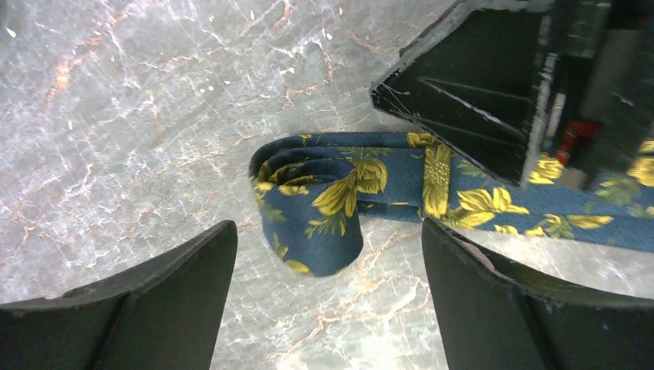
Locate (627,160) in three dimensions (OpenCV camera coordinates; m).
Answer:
(0.077, -0.007, 0.086)

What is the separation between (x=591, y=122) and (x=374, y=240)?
146 mm

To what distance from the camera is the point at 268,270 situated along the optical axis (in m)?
0.249

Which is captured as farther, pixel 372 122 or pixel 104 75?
pixel 104 75

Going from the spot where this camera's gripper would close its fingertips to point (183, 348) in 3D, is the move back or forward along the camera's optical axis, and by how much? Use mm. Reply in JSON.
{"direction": "back", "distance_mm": 55}

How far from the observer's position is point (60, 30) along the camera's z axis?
253 millimetres

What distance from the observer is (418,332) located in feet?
0.747

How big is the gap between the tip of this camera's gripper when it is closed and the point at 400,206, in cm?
7.1

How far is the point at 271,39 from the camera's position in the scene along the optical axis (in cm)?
21.3

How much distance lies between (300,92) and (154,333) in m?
0.167

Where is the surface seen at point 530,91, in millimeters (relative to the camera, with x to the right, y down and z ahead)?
(62, -29, 103)

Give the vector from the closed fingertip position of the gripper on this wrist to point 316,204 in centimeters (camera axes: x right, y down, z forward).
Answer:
(-0.5, -1.0, 0.1)

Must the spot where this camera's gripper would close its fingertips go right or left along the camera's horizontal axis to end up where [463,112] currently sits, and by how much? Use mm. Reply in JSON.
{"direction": "right", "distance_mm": 52}

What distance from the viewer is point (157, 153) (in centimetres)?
25.3

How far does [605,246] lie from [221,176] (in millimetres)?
246

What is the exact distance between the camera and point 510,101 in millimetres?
109

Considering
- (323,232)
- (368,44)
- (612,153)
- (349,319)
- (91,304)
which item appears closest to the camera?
(91,304)

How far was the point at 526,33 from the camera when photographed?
0.092m

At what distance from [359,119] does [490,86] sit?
4.11 inches

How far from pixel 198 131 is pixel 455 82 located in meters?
0.185

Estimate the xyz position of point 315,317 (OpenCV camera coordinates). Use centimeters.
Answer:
(-1.2, 9.8, 24.6)

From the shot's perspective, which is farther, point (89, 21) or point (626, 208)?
point (89, 21)

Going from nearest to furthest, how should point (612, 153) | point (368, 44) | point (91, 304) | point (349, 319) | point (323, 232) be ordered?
point (91, 304)
point (612, 153)
point (323, 232)
point (368, 44)
point (349, 319)

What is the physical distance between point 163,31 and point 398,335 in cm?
26.9

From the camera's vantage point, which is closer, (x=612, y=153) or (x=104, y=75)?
(x=612, y=153)

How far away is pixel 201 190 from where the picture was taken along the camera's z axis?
0.818 ft

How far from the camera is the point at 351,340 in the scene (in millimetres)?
242
